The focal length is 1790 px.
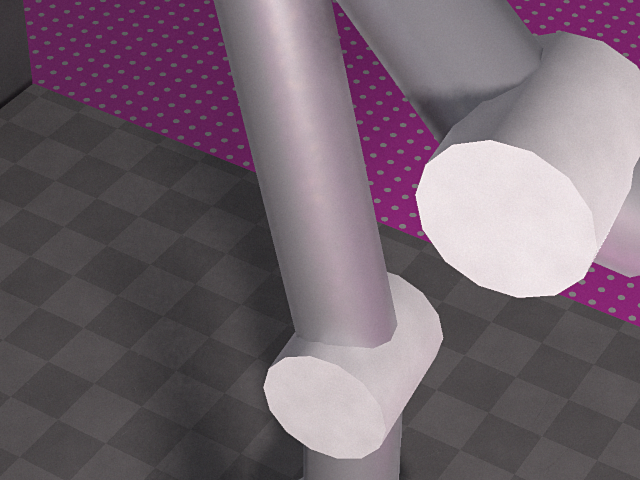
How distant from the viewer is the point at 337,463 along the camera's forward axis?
120.6cm

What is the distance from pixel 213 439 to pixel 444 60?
2.078ft

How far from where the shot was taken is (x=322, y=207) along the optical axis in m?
1.077

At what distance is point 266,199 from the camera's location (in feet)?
3.589

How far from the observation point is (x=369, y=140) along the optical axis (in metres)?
2.880

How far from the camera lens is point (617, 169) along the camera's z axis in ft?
2.648

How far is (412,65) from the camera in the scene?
84.1 centimetres

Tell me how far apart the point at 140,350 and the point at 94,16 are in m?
1.756

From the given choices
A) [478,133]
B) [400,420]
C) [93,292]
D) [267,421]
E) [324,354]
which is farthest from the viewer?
[93,292]

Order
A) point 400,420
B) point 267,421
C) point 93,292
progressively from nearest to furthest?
point 400,420, point 267,421, point 93,292

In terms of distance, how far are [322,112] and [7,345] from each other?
20.90 inches

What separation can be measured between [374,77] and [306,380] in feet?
6.245

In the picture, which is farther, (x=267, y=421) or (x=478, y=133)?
(x=267, y=421)

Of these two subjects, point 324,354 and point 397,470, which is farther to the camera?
point 397,470

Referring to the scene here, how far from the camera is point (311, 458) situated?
4.012ft

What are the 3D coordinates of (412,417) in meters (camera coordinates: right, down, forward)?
(0.073, 0.141, 1.419)

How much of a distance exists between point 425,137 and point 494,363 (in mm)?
1446

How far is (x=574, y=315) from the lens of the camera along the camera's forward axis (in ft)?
4.958

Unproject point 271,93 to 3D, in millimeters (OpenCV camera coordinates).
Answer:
(-28, -84, 1032)

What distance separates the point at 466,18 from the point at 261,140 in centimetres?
25.3

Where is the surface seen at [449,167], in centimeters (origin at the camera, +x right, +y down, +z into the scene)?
(5.8, -3.3, 80.4)

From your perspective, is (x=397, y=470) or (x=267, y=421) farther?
(x=267, y=421)

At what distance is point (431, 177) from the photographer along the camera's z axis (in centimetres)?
81.2
